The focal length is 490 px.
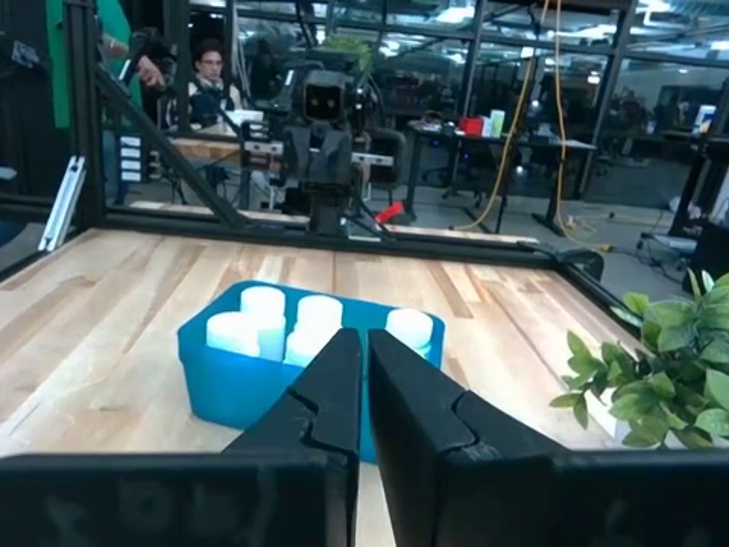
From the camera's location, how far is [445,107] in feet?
13.53

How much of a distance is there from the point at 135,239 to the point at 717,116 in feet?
14.13

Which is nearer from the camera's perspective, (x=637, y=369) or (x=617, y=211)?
(x=637, y=369)

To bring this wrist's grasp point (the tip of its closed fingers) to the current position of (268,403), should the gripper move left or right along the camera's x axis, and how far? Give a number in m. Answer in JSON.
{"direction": "left", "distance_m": 0.068}

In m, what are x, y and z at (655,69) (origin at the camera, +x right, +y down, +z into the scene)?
(2.319, -1.636, 4.093)

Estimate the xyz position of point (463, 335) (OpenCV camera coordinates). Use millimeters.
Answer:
(106, 66, 544)

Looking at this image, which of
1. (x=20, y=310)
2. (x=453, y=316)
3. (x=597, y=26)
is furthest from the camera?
(x=597, y=26)

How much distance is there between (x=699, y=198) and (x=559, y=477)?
4.46m

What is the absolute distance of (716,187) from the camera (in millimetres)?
3631

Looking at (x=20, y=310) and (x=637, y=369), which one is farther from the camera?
(x=20, y=310)

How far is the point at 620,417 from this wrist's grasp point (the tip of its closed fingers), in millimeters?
266

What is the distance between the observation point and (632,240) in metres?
3.89

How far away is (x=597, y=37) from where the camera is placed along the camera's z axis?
159.80 inches

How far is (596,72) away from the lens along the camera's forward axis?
4133mm

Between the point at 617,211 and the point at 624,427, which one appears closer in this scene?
the point at 624,427

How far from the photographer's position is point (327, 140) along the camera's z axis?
55.3cm

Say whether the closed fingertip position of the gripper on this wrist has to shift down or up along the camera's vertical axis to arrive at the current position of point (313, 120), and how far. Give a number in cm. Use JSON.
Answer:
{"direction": "up", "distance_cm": 19.1}

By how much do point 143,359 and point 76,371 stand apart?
53 millimetres

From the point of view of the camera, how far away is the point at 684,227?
3.79m

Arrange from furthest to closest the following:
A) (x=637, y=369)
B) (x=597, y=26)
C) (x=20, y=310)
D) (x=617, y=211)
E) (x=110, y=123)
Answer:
(x=617, y=211) → (x=597, y=26) → (x=110, y=123) → (x=20, y=310) → (x=637, y=369)

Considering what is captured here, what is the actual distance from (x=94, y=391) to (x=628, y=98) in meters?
4.74

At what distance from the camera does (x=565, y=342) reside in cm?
55.3

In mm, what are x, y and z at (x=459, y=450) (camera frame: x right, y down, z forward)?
(11, 21, 60)

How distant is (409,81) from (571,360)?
4082 mm

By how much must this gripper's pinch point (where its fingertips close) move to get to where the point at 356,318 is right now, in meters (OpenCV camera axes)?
(-0.010, 0.020, 0.310)

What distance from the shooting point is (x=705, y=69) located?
4027mm
